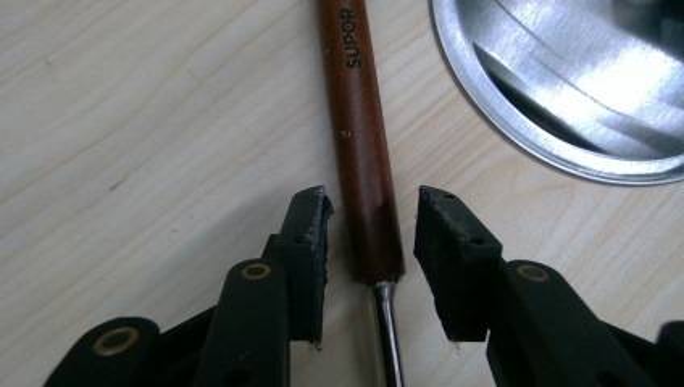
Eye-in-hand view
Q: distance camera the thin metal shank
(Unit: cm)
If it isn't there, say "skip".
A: 11.3
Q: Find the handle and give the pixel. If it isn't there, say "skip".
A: [363, 145]
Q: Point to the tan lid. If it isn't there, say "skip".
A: skip
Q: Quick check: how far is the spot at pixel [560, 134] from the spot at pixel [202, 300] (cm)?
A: 14.3
